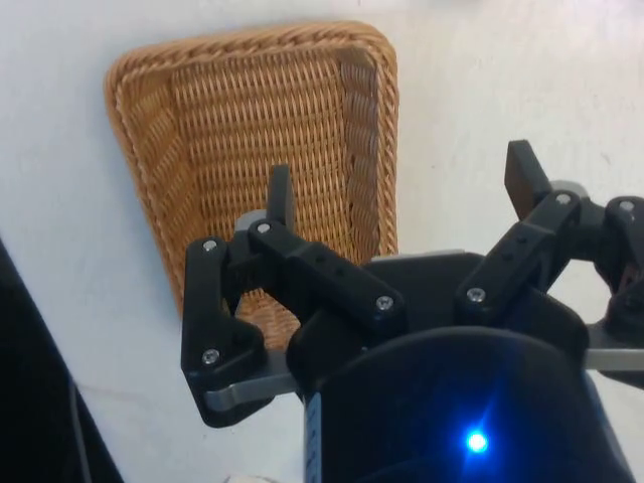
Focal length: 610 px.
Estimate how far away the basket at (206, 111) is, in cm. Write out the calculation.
Real span ≈ 19.1 cm
Opposite edges: (136, 185), (396, 117)
Span in the image = sqrt((396 - 136)^2 + (185 - 117)^2) = 269 px
Depth = focal length * real span / span in the image = 610 * 19.1 / 269 = 43.3 cm
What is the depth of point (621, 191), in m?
0.547
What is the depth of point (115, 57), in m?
0.452
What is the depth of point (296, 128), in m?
0.477
